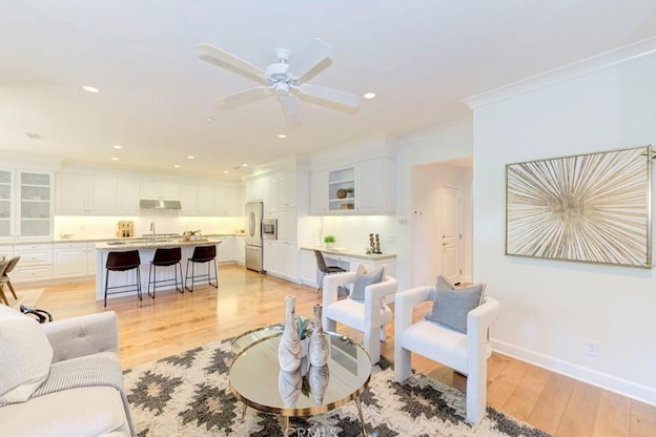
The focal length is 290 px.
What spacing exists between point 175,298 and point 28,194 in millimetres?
4068

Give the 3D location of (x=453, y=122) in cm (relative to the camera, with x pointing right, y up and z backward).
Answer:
(171, 131, -396)

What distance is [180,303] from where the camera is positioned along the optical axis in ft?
15.5

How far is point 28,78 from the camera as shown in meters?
2.69

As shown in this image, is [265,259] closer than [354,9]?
No

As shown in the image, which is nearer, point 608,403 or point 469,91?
point 608,403

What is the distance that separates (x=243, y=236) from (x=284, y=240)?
2.73 m

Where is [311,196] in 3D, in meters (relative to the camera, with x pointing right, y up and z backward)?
(-0.35, 0.46, -6.19)

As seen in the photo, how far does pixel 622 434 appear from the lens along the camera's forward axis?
1890 millimetres

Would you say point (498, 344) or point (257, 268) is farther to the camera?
point (257, 268)

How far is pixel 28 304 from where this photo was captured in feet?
15.2

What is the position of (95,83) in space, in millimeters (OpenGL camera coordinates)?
(-2223, 1288, -2791)

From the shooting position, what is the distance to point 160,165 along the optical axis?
23.1 feet

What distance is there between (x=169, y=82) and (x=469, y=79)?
2.85m

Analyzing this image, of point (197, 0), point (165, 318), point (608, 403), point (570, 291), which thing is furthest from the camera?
point (165, 318)

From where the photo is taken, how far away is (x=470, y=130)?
12.8ft

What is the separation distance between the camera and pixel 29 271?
5810 millimetres

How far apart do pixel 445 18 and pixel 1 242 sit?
26.7 ft

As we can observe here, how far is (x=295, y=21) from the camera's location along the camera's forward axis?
1947 millimetres

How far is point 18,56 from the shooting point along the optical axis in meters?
2.33

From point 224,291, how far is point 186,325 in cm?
169

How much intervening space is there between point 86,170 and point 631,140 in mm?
9053

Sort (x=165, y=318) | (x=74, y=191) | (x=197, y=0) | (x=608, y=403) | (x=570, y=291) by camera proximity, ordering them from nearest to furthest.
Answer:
(x=197, y=0) → (x=608, y=403) → (x=570, y=291) → (x=165, y=318) → (x=74, y=191)
